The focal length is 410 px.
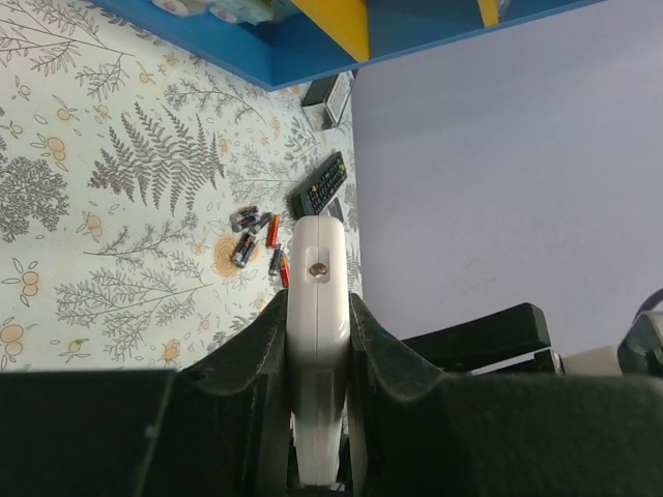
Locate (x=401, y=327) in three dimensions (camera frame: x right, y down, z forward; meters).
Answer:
(0.152, 0.147, 0.792)

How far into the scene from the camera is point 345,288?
0.111 metres

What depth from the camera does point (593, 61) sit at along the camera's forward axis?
2.066 ft

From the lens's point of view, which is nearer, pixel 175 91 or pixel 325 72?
pixel 175 91

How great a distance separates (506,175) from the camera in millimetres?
694

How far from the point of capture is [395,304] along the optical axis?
79.5cm

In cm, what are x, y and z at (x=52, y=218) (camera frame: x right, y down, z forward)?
(-19.0, -2.3, 28.1)

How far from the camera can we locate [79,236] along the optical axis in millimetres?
298

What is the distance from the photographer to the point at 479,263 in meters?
0.721

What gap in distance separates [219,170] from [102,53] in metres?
0.149

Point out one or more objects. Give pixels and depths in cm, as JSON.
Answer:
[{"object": "white remote control", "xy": [316, 259], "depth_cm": 11.6}, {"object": "black remote", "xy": [319, 184], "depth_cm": 58.4}]

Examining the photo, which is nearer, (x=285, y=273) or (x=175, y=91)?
(x=175, y=91)

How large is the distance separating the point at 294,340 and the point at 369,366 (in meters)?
0.025

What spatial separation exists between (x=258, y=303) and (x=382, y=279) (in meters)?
0.372

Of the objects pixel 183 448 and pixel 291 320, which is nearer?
pixel 183 448

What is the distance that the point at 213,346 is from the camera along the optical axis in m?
0.417

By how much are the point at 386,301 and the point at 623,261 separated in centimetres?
39.3

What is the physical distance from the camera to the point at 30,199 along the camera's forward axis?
27.0cm
